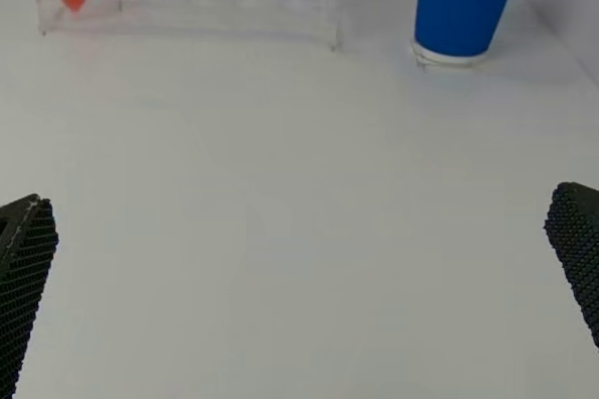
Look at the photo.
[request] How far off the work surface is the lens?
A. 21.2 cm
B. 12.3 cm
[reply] A
